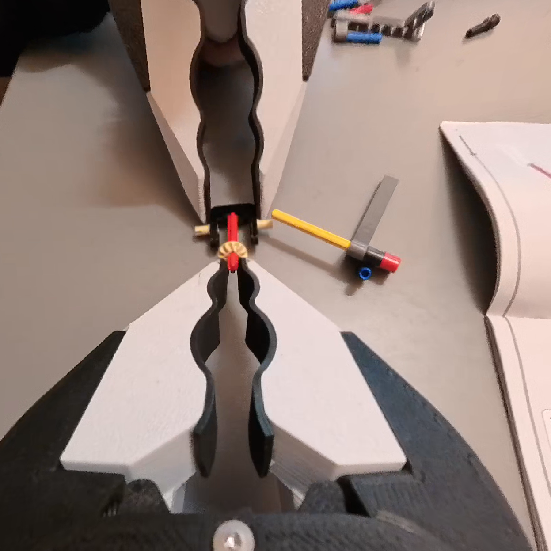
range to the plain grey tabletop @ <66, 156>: 20.9 cm
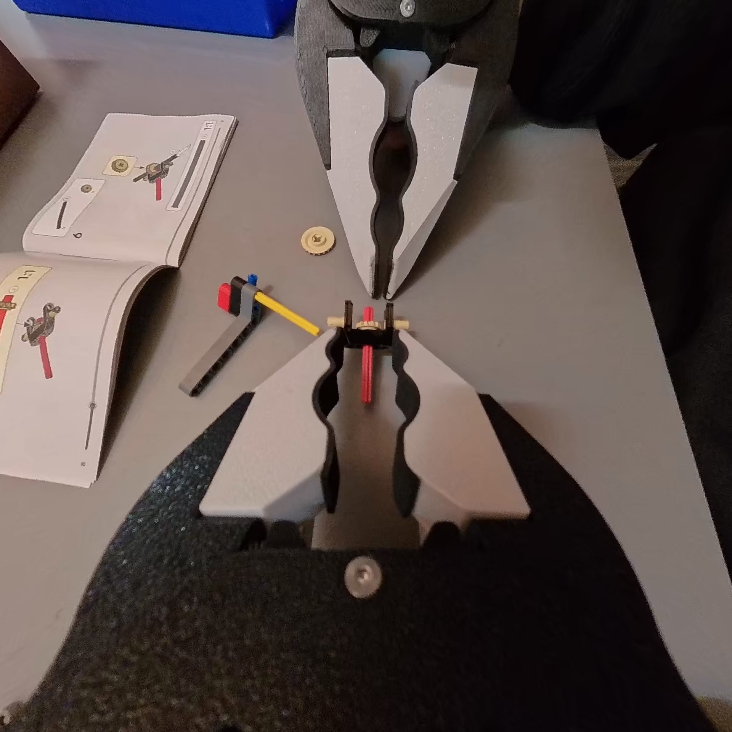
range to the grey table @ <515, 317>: 17.1 cm
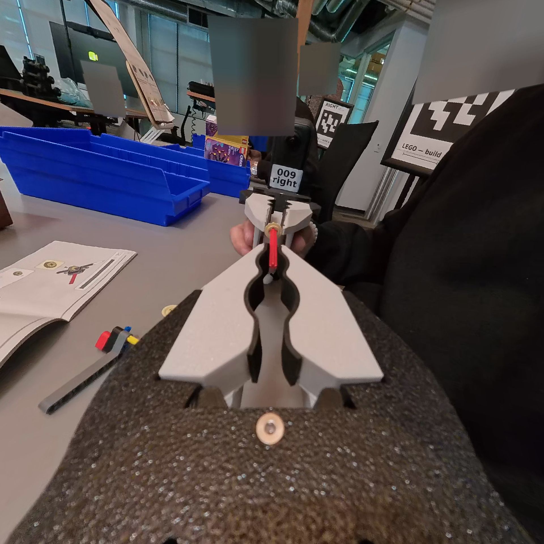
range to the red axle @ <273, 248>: 13.5 cm
